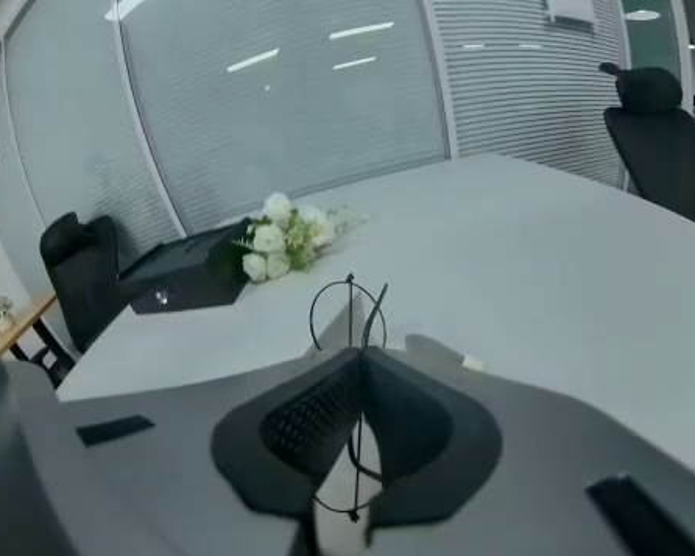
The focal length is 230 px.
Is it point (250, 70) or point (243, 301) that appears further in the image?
point (250, 70)

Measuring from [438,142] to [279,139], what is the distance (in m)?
0.550

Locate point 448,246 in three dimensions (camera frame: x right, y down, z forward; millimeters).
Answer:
(134, -39, 297)

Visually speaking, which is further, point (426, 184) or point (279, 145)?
point (279, 145)

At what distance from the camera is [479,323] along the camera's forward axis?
0.630ft

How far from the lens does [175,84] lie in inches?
21.40

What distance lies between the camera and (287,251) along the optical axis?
0.334 metres

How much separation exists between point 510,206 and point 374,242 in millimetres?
240

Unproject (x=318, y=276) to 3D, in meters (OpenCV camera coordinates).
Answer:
(-0.040, -0.002, 0.325)

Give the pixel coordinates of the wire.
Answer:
(348,306)

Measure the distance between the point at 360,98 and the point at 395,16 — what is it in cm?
30.2

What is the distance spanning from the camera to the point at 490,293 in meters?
0.212

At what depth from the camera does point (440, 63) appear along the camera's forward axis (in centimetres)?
52.1

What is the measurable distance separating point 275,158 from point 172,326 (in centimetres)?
62.9

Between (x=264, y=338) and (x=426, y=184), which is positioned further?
(x=426, y=184)

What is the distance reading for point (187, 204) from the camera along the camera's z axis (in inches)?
31.67

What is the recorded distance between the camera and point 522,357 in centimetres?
15.4

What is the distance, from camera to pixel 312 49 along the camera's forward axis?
20.23 inches
